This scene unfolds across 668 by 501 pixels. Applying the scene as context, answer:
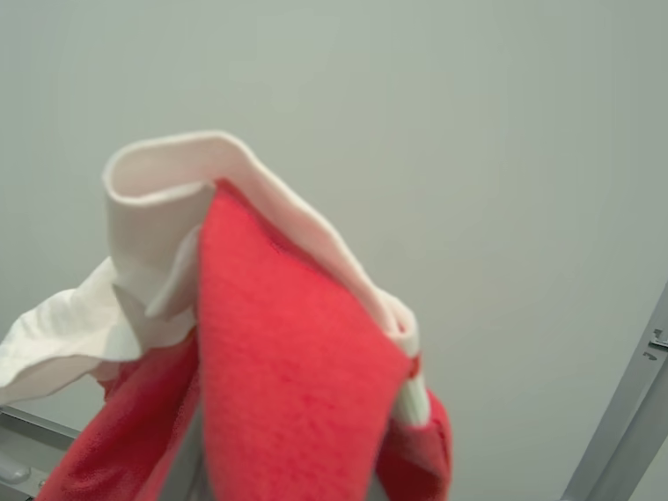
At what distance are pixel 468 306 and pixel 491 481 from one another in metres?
0.262

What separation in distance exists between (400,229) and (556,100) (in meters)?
0.212

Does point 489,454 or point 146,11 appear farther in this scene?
point 489,454

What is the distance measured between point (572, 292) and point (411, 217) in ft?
0.688

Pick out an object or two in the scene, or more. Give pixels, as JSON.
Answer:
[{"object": "garment", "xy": [292, 382]}]

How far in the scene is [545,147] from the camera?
1.744 ft

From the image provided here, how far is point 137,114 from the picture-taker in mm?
555

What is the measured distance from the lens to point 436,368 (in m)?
0.603

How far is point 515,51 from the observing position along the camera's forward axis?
50.7 cm

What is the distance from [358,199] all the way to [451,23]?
21.3cm

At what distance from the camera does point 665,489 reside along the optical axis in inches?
23.72

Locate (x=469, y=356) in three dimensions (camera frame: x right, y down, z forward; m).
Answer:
(0.175, 0.140, 0.596)

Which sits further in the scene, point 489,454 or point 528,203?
point 489,454

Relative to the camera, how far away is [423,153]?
0.542 meters

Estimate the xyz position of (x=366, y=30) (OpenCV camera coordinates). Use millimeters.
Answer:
(35, -247, 510)

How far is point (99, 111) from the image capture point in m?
0.558

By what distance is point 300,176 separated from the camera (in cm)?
55.9
